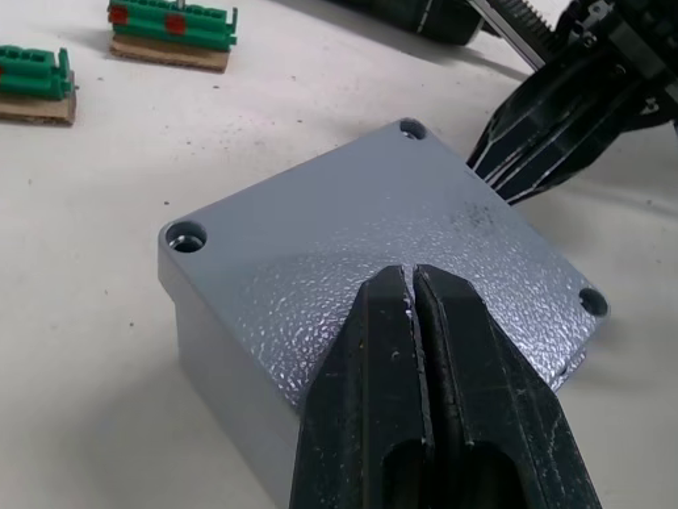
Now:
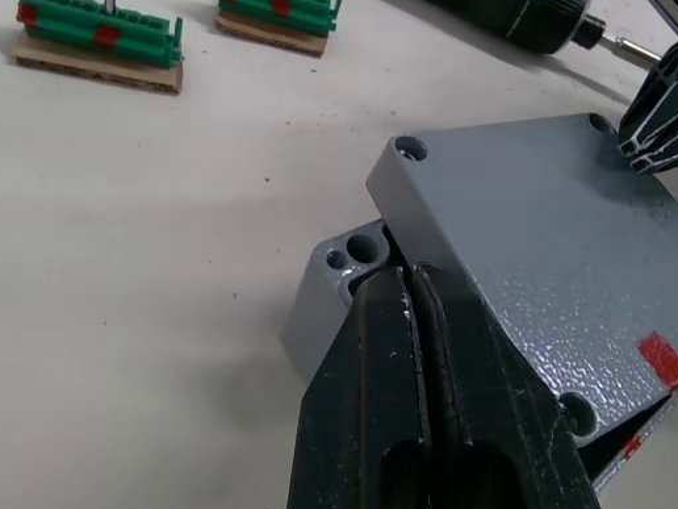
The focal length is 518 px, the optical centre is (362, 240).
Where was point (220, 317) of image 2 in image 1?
[116, 348]
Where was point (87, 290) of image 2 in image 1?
out of view
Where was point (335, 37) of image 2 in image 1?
[238, 50]
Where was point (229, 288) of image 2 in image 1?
[126, 318]
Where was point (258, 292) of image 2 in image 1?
[157, 319]
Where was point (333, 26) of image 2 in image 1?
[233, 40]
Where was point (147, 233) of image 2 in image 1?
[39, 271]
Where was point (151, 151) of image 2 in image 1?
[42, 187]
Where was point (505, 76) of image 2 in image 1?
[417, 72]
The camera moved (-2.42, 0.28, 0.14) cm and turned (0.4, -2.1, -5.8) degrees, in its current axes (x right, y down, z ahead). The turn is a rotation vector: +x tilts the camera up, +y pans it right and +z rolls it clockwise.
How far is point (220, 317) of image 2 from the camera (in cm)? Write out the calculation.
Same point in image 1: (116, 348)
Lens distortion: small
Corrected for the turn = (116, 348) rotated by (-0.4, 2.1, 5.8) degrees = (129, 326)
Disparity in x = 129 - 220 = -91 px
Pixels from centre = 129 - 362 = -233 px
Depth = (focal length * move right - pixels from centre * move ahead) / disparity = (518 * (-2.42) - (-233) * 0.14) / (-91) = (-1253.56 - (-32.62)) / (-91) = -1220.94 / (-91) = 13.4 cm
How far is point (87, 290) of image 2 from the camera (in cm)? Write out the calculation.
Same point in image 1: out of view, so can't triangulate
Depth ~ 12.4 cm
